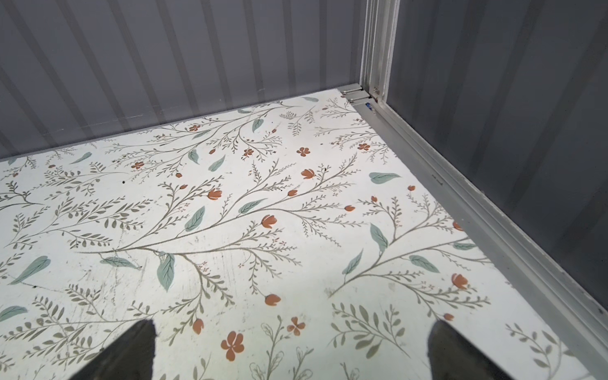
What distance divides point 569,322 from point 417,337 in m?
0.121

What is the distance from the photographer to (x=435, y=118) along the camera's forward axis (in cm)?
38.3

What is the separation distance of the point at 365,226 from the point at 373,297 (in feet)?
0.210

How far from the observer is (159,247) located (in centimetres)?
25.8

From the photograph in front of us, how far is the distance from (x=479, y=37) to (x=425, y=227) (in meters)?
0.195

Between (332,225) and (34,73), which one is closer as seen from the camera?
(332,225)

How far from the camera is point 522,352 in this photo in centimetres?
18.7

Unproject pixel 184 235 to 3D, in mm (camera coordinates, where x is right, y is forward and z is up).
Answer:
(-116, 265, -41)

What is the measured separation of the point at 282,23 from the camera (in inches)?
16.10

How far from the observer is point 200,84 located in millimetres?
430

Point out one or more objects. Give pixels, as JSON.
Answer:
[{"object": "aluminium frame rail", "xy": [509, 244]}]

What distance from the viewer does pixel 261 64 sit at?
0.438 meters

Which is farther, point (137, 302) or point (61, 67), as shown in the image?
point (61, 67)

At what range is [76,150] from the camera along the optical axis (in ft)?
1.238

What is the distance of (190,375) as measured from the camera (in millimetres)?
186

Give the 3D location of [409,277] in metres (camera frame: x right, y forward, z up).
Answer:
(0.083, 0.225, -0.064)

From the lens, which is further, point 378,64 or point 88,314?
point 378,64

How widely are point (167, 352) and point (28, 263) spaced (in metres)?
0.178
